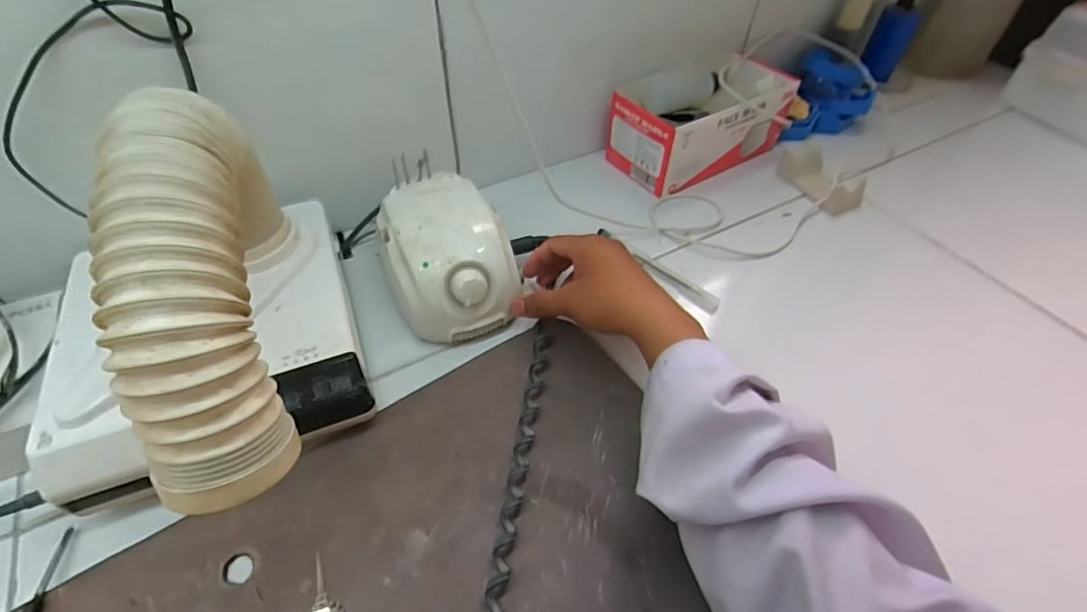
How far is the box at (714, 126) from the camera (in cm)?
60.2
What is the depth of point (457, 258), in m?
0.407
